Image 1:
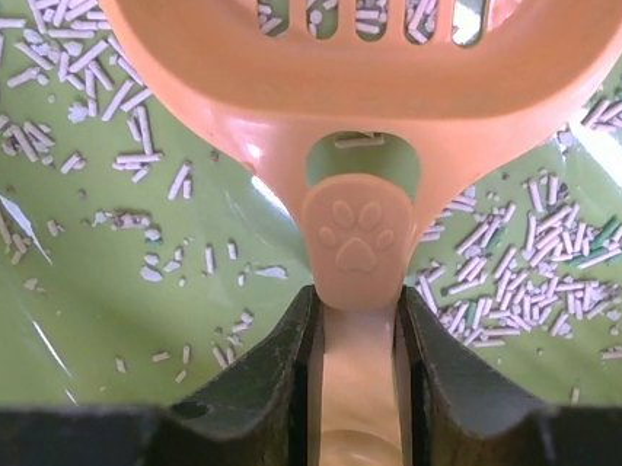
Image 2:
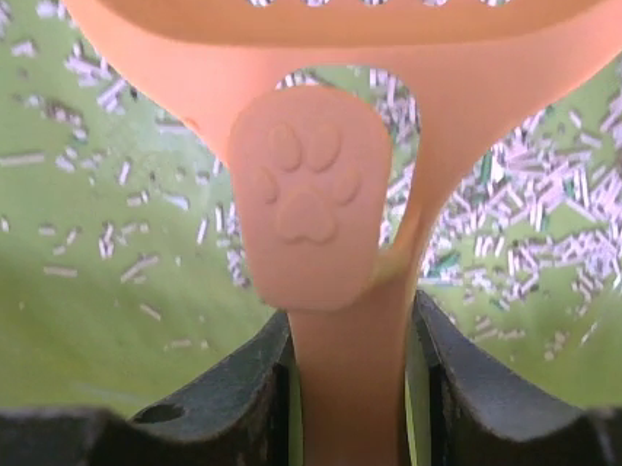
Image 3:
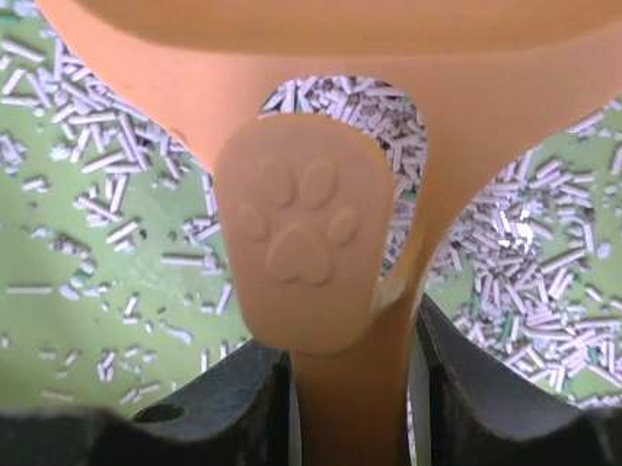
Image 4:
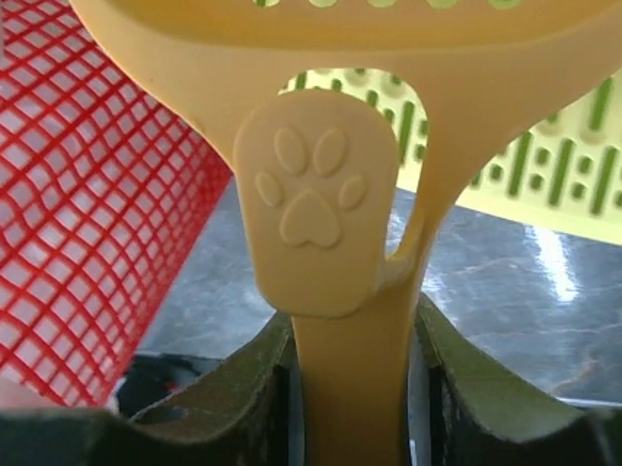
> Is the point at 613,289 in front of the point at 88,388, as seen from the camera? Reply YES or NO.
NO
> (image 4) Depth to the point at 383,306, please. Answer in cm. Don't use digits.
Nine centimetres
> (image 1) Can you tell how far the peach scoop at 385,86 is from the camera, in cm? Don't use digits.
Twelve centimetres
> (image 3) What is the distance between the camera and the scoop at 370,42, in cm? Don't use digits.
Nine centimetres
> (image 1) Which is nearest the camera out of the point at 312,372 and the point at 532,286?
The point at 312,372
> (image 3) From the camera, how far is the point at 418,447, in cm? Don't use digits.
Eleven centimetres
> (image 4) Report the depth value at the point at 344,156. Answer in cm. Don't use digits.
Eight centimetres
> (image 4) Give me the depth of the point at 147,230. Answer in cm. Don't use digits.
Twenty-seven centimetres
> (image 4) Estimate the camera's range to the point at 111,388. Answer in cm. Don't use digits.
Twenty-six centimetres
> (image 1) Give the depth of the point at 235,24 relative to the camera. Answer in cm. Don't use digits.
Twelve centimetres
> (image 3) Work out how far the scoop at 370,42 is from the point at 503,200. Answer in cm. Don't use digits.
Seven centimetres
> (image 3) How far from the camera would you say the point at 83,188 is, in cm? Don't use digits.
Sixteen centimetres
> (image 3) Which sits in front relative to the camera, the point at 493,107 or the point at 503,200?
The point at 493,107
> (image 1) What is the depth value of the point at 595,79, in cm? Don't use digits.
Ten centimetres
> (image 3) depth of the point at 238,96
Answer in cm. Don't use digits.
Nine centimetres
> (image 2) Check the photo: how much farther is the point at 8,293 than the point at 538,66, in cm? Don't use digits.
Fourteen centimetres
